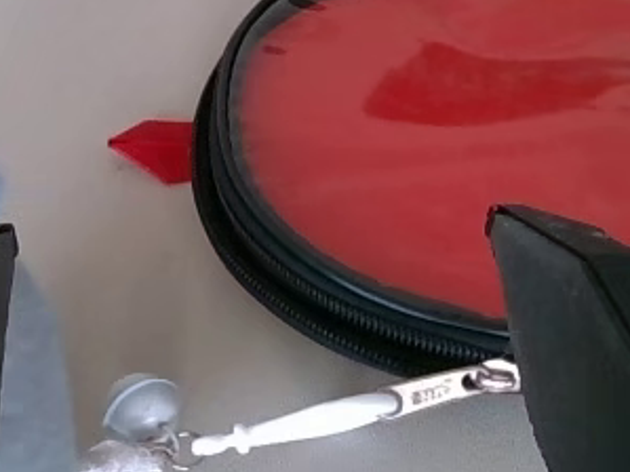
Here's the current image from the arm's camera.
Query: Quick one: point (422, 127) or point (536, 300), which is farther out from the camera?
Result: Point (422, 127)
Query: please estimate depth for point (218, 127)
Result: Approximately 26.2 centimetres
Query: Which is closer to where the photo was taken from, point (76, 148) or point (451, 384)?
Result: Point (451, 384)
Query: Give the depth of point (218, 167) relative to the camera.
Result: Approximately 25.5 centimetres
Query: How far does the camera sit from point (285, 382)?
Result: Approximately 23.0 centimetres
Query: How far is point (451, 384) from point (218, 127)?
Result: Approximately 10.6 centimetres
